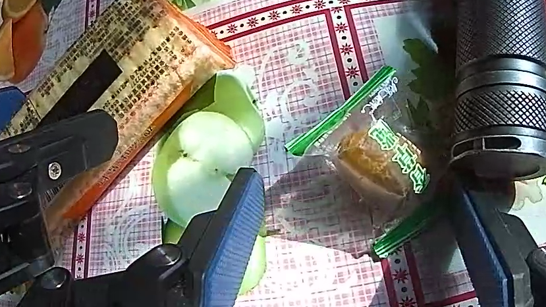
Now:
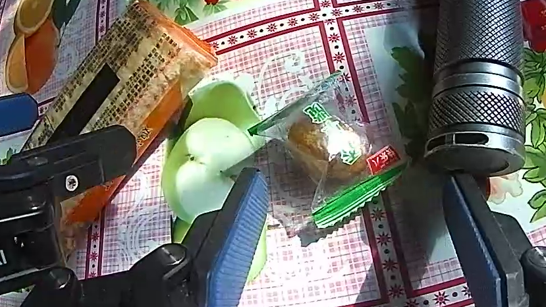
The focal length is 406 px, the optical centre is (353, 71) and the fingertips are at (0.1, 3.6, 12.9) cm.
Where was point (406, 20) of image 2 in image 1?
[417, 10]
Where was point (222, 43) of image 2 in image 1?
[221, 31]
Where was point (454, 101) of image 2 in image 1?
[482, 101]
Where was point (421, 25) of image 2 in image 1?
[433, 15]
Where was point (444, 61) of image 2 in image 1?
[470, 57]
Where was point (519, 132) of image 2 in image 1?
out of view
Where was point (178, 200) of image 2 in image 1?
[170, 199]
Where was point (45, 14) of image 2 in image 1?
out of view
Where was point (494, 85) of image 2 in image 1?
[525, 84]
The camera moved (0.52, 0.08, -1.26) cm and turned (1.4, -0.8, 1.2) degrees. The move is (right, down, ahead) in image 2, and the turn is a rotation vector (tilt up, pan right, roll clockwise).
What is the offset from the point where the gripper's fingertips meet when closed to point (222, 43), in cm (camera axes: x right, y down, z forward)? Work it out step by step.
In image 1: (221, 31)
Lens distortion: small
Corrected for the turn = (221, 31) rotated by (-1.4, 0.8, -1.2) degrees = (227, 44)
Disparity in x = 227 − 222 = 5 px, too small to triangulate
Depth ≈ 17.9 cm
Right of the camera ≈ -6.0 cm
Down from the camera ≈ -1.3 cm
From the fingertips = (right, down, depth) − fingertips = (-6.0, -1.3, 17.9) − (0.1, 3.6, 12.9) = (-6.1, -4.9, 5.0) cm
If I closed now, would that point be between the fingertips? no
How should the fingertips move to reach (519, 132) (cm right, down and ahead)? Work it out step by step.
In image 1: out of view, so can't triangulate
Depth ≈ 11.8 cm
Right of the camera ≈ 5.2 cm
Down from the camera ≈ 1.9 cm
From the fingertips = (right, down, depth) − fingertips = (5.2, 1.9, 11.8) − (0.1, 3.6, 12.9) = (5.1, -1.7, -1.1) cm
If I closed now, would that point be between the fingertips? no
